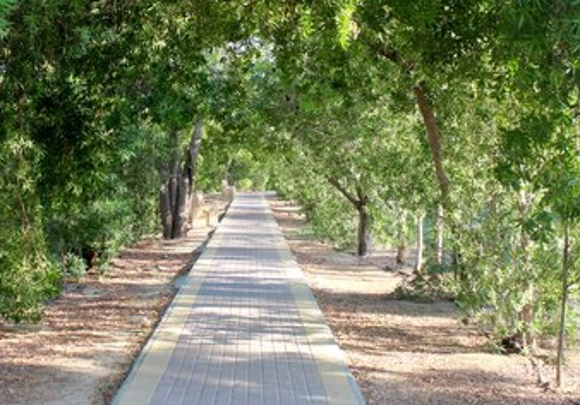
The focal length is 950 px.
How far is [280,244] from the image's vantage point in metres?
30.1

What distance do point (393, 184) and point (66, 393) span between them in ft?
36.7

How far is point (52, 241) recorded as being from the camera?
18.5 meters

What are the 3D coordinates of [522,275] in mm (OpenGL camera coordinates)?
(2583, -806, -10765)

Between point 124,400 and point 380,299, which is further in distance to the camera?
point 380,299

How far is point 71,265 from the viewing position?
1932cm

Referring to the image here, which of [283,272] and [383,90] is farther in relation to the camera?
[283,272]

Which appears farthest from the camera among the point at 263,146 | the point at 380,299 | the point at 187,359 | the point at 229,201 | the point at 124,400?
the point at 229,201

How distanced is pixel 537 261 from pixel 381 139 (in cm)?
906

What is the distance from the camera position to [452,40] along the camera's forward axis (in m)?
9.39

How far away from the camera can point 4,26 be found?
17.9ft

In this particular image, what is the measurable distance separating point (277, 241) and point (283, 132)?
1214 centimetres

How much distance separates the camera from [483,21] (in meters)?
8.89

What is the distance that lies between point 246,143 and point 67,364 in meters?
10.4

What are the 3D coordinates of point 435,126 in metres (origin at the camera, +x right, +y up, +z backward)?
(2.08, 1.10, -13.70)

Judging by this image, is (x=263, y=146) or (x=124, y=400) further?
(x=263, y=146)

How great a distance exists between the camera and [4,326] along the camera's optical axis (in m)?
12.8

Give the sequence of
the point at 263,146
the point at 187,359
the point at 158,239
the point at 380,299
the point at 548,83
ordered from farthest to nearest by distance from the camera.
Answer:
the point at 158,239 > the point at 263,146 > the point at 380,299 > the point at 187,359 > the point at 548,83

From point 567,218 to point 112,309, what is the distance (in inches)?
347

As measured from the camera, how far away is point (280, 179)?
4663 cm

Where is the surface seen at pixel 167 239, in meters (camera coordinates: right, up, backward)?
(-4.40, -1.32, -33.97)

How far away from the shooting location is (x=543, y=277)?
10.6 meters

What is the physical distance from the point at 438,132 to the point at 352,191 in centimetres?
1215
